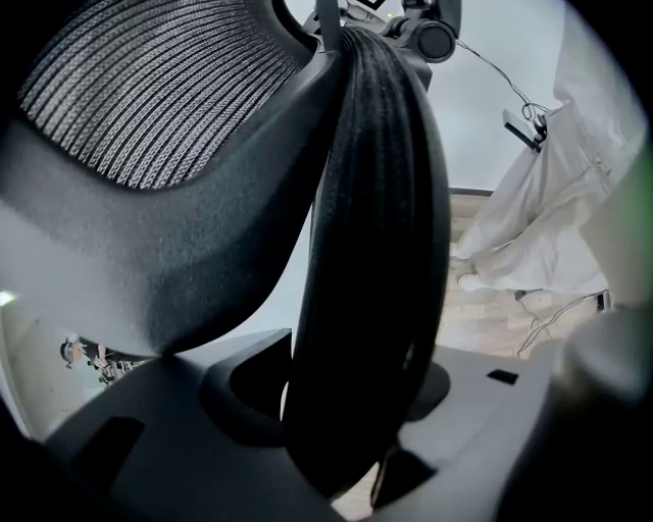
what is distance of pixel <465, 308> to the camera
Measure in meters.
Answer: 0.74 meters
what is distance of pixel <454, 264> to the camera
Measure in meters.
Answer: 0.82 meters
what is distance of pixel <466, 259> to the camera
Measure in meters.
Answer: 0.77 meters
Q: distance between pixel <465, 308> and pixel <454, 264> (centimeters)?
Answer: 29 centimeters
